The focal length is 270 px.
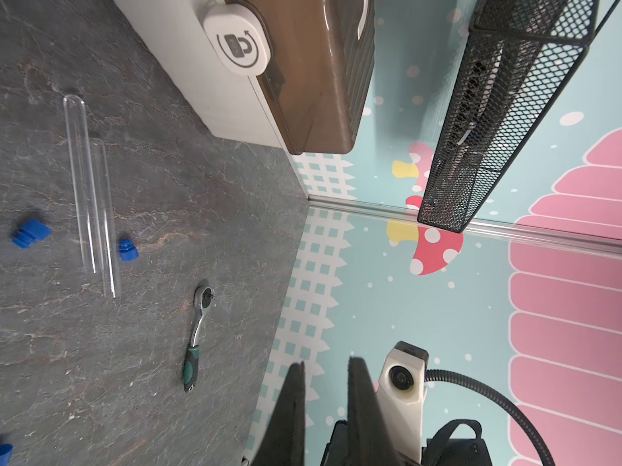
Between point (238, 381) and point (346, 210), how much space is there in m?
0.561

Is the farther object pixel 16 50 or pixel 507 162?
pixel 507 162

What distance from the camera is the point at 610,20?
314 millimetres

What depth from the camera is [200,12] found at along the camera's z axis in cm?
22.1

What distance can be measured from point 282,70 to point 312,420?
264 millimetres

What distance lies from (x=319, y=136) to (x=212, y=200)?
8.24 inches

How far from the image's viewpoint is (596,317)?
2.200 feet

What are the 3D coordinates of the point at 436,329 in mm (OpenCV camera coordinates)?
(353, 252, 745)

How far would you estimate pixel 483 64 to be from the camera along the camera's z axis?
22.4cm

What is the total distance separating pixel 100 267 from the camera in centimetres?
28.0

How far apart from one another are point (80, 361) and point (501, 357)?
0.855 meters

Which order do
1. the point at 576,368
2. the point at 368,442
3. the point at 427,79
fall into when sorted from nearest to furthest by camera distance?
1. the point at 368,442
2. the point at 427,79
3. the point at 576,368

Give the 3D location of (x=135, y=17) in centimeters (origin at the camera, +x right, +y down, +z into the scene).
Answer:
(-16.1, -18.7, 25.2)

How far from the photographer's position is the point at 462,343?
719mm

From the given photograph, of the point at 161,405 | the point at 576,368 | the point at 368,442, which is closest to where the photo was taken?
the point at 368,442

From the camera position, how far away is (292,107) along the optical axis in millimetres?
292

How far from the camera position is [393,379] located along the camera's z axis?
25.0 cm

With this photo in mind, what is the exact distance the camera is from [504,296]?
73.4cm

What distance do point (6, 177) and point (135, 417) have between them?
0.986 ft

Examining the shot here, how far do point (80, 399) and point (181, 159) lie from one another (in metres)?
0.269

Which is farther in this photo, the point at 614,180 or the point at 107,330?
the point at 614,180

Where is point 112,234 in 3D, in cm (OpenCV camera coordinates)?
(-20.1, 0.1, 28.3)

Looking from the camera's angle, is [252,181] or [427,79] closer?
[427,79]
